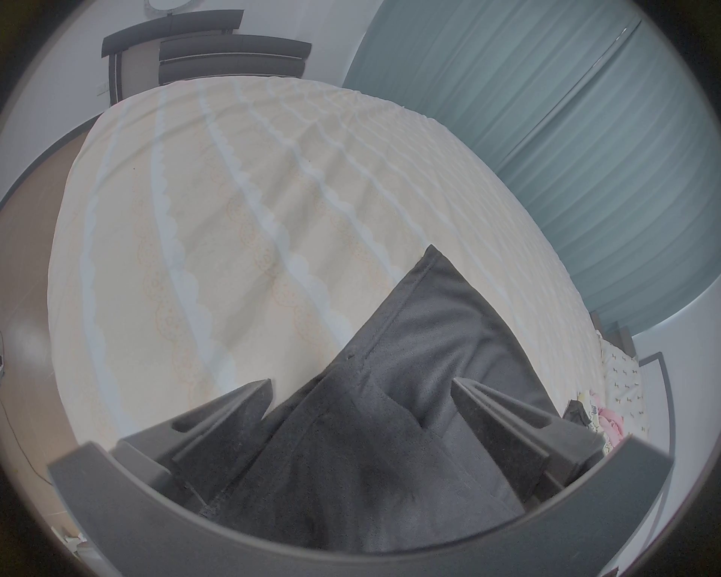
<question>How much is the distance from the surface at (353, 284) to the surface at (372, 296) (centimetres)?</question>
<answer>1.8</answer>
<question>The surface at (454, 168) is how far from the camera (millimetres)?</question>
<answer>449</answer>
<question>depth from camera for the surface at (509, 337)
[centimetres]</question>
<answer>19.5</answer>
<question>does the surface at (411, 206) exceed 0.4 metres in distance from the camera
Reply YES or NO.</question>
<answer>NO</answer>
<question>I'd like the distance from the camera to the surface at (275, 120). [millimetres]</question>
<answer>226</answer>
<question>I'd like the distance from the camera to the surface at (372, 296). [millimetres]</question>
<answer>155</answer>
